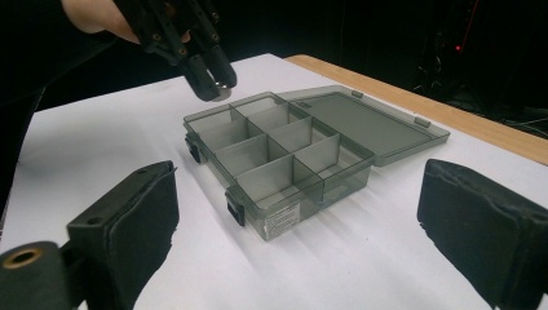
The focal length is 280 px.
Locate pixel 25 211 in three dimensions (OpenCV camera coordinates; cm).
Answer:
(-25.9, 5.9, 29.1)

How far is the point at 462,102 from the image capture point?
173.4 centimetres

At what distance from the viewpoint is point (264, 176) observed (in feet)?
0.894

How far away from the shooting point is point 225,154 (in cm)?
29.6

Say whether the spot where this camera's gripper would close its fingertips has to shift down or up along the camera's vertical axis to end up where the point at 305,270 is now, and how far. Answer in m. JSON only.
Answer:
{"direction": "down", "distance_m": 0.085}

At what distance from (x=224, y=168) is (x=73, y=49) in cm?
19.6

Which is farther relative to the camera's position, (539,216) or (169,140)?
(169,140)

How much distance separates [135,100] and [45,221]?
0.280 m

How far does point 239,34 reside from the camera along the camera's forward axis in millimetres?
910

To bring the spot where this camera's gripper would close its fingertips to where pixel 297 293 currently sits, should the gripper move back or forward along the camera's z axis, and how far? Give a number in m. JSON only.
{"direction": "forward", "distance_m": 0.096}

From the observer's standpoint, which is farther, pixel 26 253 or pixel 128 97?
pixel 128 97

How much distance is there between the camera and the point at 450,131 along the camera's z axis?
0.373 metres

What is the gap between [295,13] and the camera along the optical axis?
1.106 m

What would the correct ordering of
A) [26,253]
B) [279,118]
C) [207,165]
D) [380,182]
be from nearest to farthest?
1. [26,253]
2. [380,182]
3. [207,165]
4. [279,118]

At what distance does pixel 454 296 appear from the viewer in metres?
0.201

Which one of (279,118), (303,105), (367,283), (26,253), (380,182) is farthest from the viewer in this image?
(303,105)

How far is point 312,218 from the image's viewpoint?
0.265 metres

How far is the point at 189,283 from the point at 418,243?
0.192 meters

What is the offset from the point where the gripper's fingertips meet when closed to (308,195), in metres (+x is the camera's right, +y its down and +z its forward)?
(0.021, 0.028, 0.128)

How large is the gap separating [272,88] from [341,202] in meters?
0.299

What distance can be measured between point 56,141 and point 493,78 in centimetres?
180.1

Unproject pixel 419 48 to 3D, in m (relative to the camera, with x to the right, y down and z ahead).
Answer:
(0.796, -0.582, 1.525)

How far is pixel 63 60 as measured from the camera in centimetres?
28.8

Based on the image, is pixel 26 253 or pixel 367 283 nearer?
pixel 26 253

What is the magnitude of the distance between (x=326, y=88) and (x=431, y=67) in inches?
59.60

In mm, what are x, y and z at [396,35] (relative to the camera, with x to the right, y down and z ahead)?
(686, -669, 1565)

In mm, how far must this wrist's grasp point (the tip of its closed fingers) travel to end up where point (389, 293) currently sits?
153
